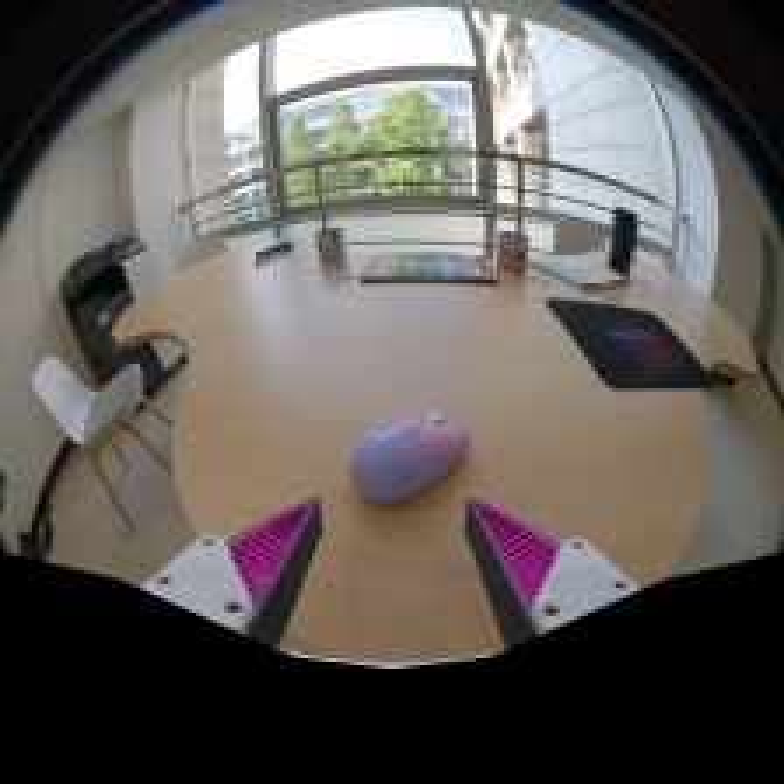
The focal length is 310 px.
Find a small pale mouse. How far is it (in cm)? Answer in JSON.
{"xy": [411, 449], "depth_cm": 22.2}
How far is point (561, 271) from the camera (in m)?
0.597
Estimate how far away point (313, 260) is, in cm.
76.2
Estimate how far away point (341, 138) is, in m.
1.494
